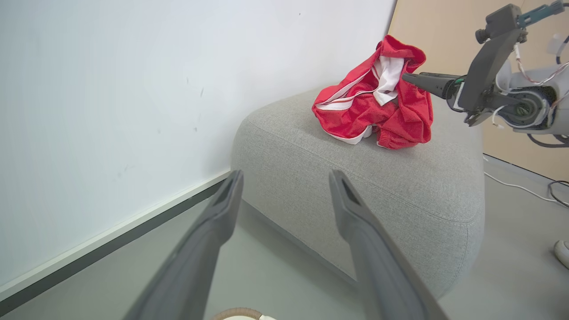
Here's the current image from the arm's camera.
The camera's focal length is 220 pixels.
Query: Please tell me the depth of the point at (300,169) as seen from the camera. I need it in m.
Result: 0.434
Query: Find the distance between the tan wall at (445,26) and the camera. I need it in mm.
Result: 987
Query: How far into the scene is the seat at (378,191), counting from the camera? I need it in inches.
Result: 14.6
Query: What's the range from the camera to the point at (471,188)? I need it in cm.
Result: 37.3
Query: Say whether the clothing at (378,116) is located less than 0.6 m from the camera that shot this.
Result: yes
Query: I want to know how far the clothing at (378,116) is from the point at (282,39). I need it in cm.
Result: 46.6
